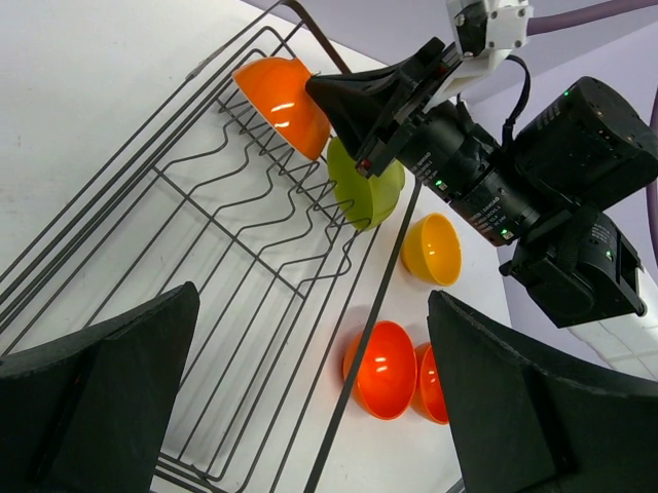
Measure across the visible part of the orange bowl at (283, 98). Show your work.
Actual span ~ 9.4 cm
Edges: (256, 61), (327, 139)
Span in the image = sqrt((327 - 256)**2 + (139 - 61)**2) = 105 px
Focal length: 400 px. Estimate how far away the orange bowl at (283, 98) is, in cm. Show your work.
Distance from the camera = focal length * actual span / span in the image = 400 * 9.4 / 105 = 35.8 cm
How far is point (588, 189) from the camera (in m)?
0.260
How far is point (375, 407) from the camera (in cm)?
47.8
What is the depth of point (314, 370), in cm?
46.5
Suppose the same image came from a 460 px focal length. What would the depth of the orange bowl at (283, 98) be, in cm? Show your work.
Distance from the camera = focal length * actual span / span in the image = 460 * 9.4 / 105 = 41.2 cm
